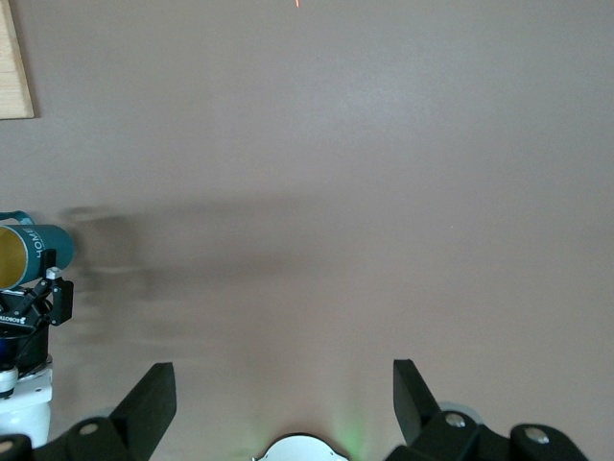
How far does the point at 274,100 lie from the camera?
55.6 centimetres

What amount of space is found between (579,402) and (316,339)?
0.503 metres

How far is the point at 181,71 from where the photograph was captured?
54.9 centimetres

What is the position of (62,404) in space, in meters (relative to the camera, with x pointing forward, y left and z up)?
(0.699, 0.469, -0.328)

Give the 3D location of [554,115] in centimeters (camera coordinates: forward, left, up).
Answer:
(55.5, -36.9, 17.5)

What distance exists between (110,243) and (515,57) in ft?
2.277

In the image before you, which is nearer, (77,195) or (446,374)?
(77,195)

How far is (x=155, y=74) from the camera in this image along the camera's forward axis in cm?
55.0

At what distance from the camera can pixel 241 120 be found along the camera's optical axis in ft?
1.852

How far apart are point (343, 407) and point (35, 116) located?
0.713m

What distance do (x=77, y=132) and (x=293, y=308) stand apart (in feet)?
1.462

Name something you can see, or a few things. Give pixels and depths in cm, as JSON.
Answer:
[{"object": "cup", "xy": [24, 254], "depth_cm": 46.7}]

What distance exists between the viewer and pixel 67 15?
0.532 m

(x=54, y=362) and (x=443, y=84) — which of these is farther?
(x=54, y=362)

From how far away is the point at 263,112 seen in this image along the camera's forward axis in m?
0.561

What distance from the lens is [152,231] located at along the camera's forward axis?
61.1 cm

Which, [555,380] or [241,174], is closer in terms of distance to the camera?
[241,174]

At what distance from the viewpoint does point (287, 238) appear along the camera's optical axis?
61.0 centimetres
